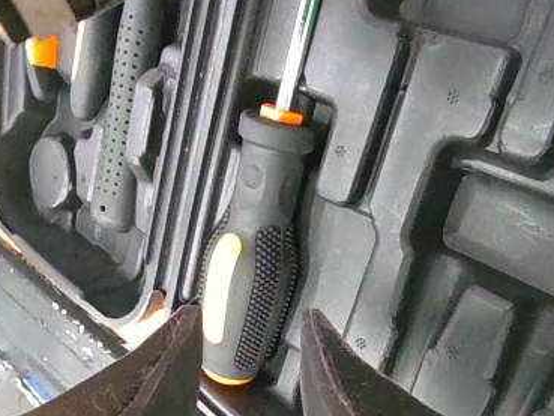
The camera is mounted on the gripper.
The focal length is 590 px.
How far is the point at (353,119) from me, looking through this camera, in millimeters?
168 millimeters
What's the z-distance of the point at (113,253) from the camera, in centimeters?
27.7 centimeters
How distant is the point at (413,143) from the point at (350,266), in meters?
0.042 meters
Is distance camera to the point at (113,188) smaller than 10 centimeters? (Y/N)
N
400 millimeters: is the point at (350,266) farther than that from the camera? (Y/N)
N
